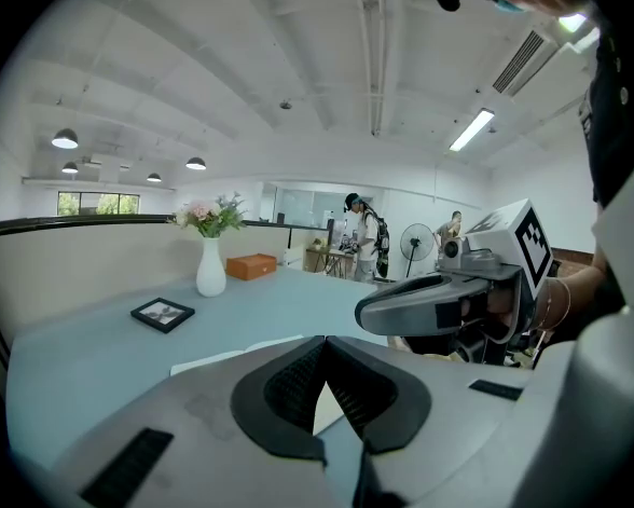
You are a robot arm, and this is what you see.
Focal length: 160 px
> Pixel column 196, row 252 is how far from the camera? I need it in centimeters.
64.3 cm
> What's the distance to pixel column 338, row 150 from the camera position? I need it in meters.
3.446 m
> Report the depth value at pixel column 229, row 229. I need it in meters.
0.816 m
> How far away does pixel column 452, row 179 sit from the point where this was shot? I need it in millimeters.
2855 mm
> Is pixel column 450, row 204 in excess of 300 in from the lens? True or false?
false
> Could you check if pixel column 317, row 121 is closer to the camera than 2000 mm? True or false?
false
